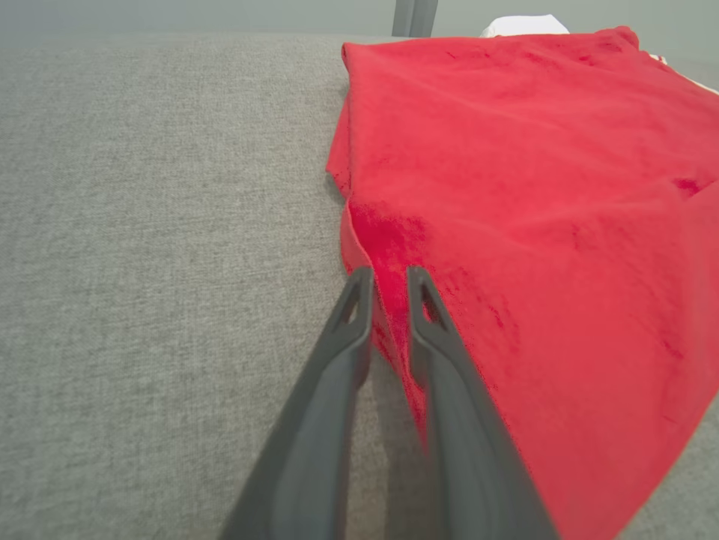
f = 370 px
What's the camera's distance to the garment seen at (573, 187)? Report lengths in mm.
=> 171 mm
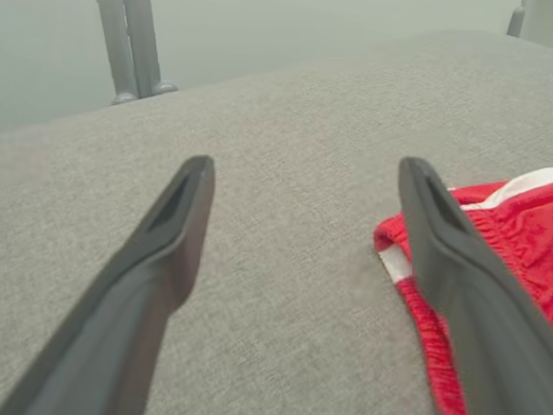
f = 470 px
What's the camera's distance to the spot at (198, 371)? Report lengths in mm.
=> 207 mm
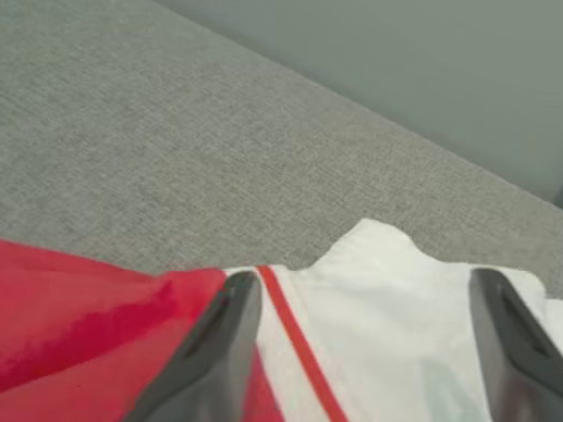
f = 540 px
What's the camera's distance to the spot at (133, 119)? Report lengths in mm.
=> 232 mm
